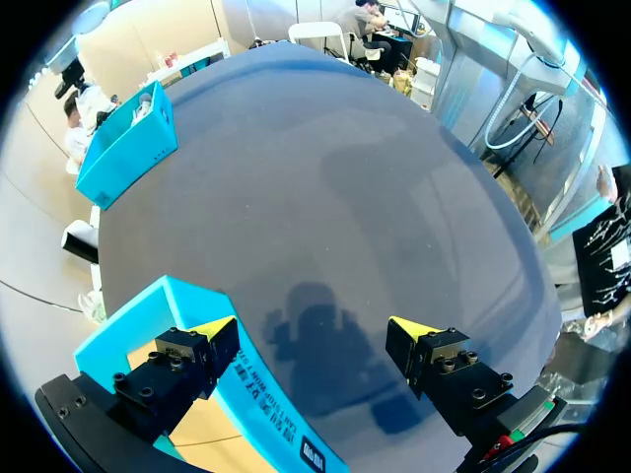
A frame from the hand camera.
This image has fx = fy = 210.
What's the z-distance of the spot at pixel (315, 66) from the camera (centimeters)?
About 54.4 cm from the camera.
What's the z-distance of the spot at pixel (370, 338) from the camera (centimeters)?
About 26.8 cm from the camera.
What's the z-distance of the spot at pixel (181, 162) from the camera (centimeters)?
About 39.8 cm from the camera.
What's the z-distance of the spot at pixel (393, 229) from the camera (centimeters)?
About 32.5 cm from the camera.
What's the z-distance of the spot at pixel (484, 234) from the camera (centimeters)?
About 31.7 cm from the camera.
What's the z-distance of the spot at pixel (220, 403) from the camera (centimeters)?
About 12.1 cm from the camera.
